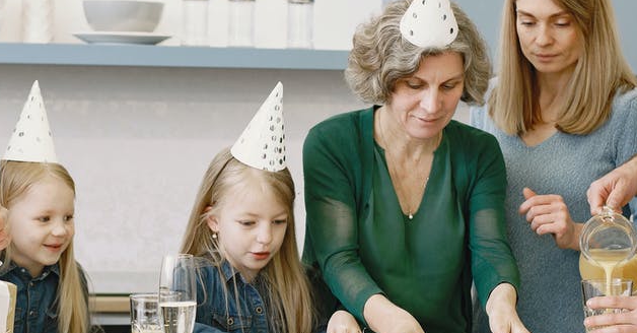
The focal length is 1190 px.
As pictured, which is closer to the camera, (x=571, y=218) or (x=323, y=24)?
(x=571, y=218)

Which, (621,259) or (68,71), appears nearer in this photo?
(621,259)

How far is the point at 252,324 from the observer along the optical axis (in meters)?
2.22

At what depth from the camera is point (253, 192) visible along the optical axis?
225cm

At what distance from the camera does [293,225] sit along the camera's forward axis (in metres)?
2.30

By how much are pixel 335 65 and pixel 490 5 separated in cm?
47

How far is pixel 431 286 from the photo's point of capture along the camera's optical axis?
2.23 metres

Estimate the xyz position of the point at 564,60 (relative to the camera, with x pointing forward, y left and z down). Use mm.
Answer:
(2417, -489, -212)

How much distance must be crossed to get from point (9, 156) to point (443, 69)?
844mm

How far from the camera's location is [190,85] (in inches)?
144

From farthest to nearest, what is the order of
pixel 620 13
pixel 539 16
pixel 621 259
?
1. pixel 620 13
2. pixel 539 16
3. pixel 621 259

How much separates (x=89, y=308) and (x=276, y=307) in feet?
1.35

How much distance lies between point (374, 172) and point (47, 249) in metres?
0.64

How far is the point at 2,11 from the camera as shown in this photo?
3339 mm

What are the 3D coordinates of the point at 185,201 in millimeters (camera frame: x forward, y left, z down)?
(3675, 413, 109)

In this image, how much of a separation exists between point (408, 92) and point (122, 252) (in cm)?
171

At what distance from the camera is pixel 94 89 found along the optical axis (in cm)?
360

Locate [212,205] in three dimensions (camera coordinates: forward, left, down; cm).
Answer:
(233, 21, 8)

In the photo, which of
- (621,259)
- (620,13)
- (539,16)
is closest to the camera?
(621,259)

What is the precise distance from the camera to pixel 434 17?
6.94ft

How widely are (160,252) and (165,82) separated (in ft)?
1.73

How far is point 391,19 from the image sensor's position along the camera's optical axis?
2185 millimetres

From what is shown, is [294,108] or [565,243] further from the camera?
[294,108]
